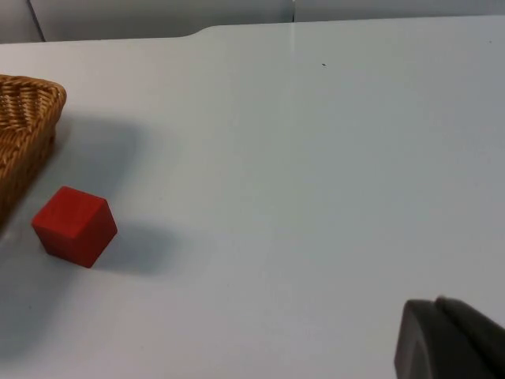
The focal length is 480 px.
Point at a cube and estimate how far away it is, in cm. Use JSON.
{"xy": [75, 225], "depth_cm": 42.9}
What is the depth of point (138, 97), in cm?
64.2
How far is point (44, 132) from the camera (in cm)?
51.1
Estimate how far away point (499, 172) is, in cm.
52.9
